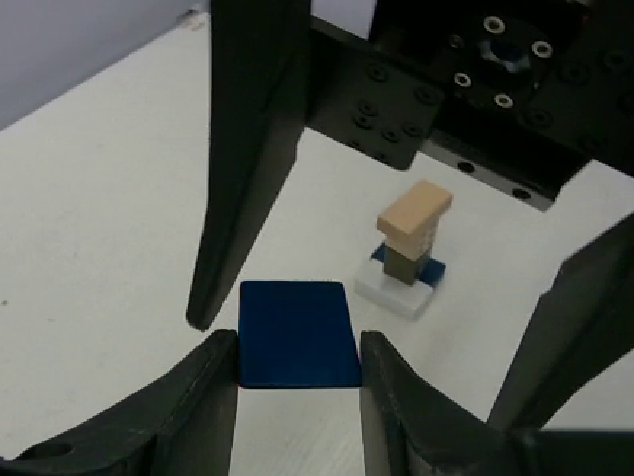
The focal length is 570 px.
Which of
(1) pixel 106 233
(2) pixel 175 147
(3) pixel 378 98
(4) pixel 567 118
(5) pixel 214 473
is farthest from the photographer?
(2) pixel 175 147

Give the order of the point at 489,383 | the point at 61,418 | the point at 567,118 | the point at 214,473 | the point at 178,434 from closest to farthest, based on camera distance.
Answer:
1. the point at 178,434
2. the point at 214,473
3. the point at 567,118
4. the point at 61,418
5. the point at 489,383

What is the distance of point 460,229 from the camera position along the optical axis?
21.46 inches

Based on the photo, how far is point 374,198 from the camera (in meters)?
0.574

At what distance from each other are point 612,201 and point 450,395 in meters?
0.305

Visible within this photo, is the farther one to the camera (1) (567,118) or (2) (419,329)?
(2) (419,329)

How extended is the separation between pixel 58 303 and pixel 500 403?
16.04 inches

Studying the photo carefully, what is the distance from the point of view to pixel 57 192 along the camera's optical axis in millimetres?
574

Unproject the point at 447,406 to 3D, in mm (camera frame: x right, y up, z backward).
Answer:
(22, -28, -92)

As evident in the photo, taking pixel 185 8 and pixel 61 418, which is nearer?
pixel 61 418

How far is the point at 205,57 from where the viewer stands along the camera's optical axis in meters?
0.782

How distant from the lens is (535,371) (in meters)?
0.153

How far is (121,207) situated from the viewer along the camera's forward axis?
0.559 m

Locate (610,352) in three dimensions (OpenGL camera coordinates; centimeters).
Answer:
(7.3, -2.9, -13.8)

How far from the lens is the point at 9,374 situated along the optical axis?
1.376 feet

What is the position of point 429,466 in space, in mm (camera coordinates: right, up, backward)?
(13, -25, -61)

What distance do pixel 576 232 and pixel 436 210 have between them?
0.198 meters

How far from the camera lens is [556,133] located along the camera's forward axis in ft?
0.474

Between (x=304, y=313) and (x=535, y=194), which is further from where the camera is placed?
(x=535, y=194)

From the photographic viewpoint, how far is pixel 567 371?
14.2 cm

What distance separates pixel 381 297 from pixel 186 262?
0.176 meters

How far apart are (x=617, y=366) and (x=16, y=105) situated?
2.303ft
